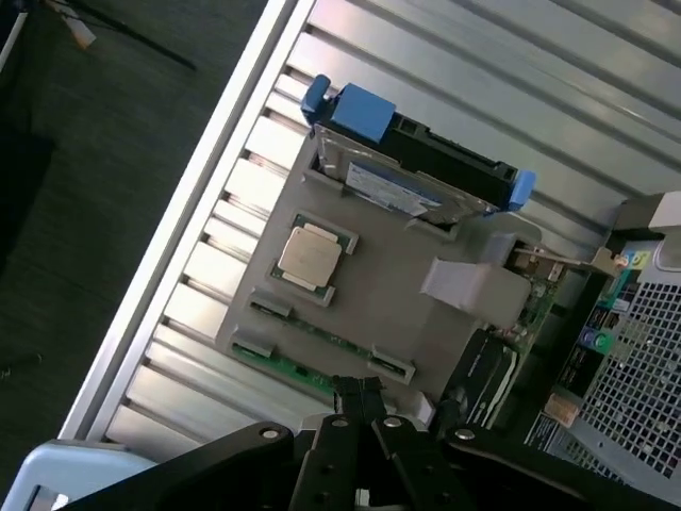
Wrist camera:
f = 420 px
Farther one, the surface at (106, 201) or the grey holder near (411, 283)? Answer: The surface at (106, 201)
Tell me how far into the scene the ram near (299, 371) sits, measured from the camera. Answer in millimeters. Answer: 340 mm
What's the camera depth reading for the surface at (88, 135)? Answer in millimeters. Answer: 1201 mm
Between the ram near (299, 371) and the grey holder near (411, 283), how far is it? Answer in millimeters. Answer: 117 mm
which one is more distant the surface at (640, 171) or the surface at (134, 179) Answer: The surface at (134, 179)
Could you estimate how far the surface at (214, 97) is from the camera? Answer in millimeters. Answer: 1199 mm
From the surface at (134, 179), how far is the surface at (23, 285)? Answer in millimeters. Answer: 449 mm
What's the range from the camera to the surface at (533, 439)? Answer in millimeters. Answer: 348 mm
